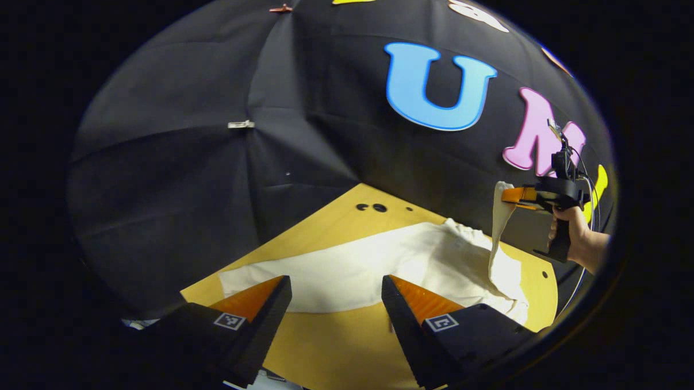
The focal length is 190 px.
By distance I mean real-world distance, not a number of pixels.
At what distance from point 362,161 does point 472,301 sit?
0.642 meters

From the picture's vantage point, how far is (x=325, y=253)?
1.316 ft

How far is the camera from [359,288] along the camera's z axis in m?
0.326

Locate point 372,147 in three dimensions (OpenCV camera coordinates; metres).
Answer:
(0.091, -0.194, 0.635)

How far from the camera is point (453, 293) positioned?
32.3 centimetres

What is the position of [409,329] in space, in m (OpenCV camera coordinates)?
(0.037, 0.086, 0.072)

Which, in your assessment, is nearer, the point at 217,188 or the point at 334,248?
the point at 334,248

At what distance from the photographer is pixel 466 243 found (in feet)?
1.658

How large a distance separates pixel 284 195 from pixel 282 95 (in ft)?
1.530

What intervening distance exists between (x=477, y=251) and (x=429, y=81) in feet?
2.029

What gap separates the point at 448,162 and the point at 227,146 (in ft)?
2.463

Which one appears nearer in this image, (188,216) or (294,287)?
(294,287)

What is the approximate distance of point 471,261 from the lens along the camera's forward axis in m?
0.427

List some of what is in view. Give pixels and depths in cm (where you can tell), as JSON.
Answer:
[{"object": "white garment", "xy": [368, 271], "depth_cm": 36.8}, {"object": "desk", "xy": [340, 354]}]

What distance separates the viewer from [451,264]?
0.417 meters

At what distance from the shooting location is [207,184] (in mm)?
516

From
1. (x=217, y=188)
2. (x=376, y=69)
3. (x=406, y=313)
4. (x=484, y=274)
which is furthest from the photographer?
(x=217, y=188)

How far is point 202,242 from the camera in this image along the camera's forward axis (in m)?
0.539
